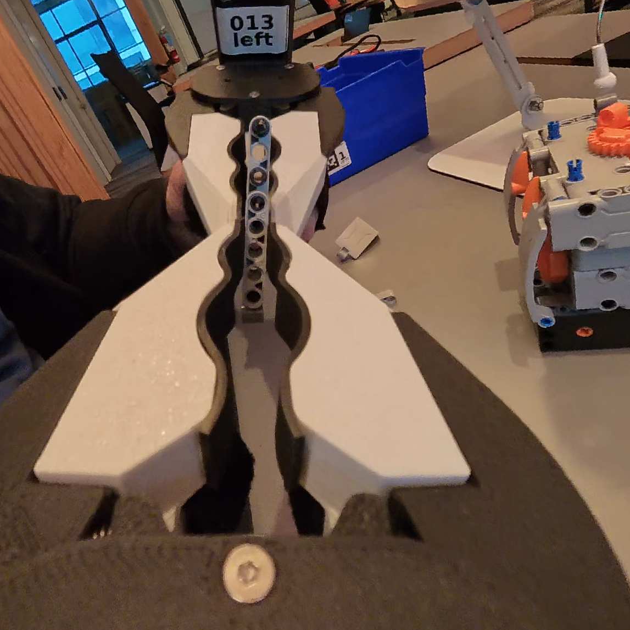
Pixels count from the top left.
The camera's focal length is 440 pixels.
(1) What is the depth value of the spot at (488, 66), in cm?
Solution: 69.7 cm
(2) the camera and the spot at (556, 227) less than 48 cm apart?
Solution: yes
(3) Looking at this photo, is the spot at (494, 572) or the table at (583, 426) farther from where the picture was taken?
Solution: the table at (583, 426)
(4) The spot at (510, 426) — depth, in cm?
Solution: 7.8 cm
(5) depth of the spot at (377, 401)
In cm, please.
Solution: 7.9 cm
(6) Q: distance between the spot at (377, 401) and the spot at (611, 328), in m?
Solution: 0.207 m
